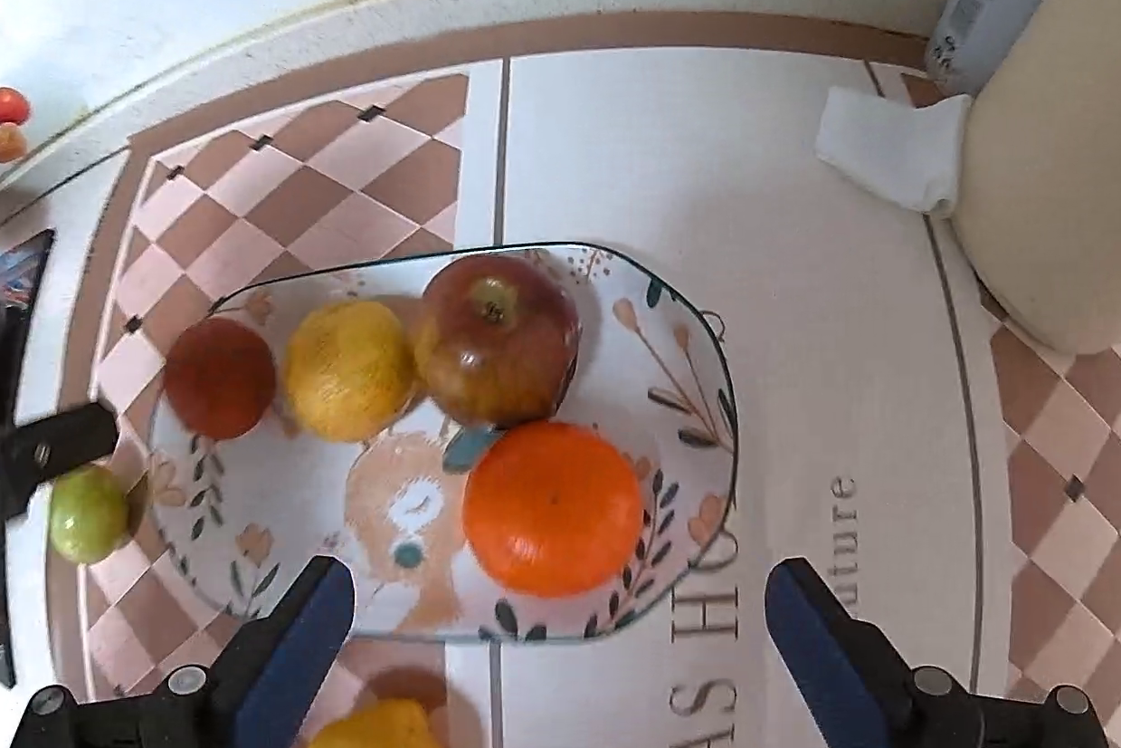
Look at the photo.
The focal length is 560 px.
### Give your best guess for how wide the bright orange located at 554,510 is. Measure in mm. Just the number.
62

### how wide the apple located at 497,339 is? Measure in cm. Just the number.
5.8

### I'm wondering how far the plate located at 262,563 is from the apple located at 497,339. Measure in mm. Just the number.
159

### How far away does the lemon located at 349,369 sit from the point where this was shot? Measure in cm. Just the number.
19.5

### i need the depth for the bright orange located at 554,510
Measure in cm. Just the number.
17.5

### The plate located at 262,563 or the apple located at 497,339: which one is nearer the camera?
apple

